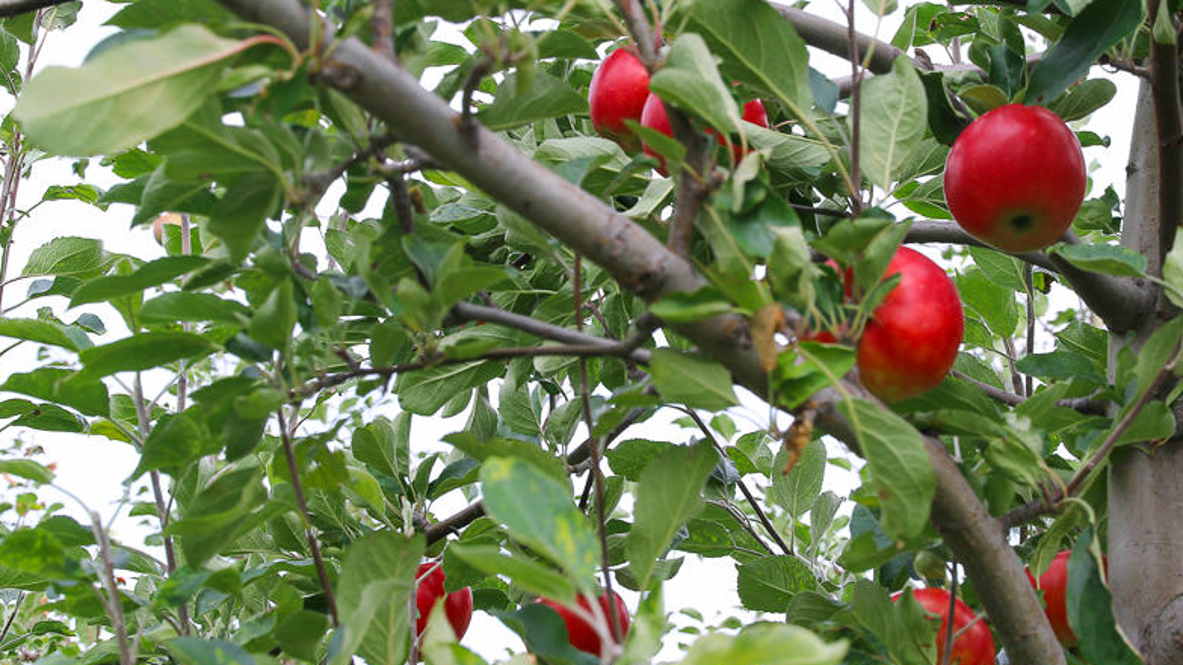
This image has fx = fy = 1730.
The green leaf at <123, 92> length (inches)? 3.4 in.
How long is the ripe red apple at <911, 330> in actual size (inches)? 2.6 in.
Which is at less depth: the tree branch at <1087, 284> or the ripe red apple at <911, 330>? The ripe red apple.
Give your best guess for how wide the tree branch at <1087, 284> is. In inches, please. 1.0 in.
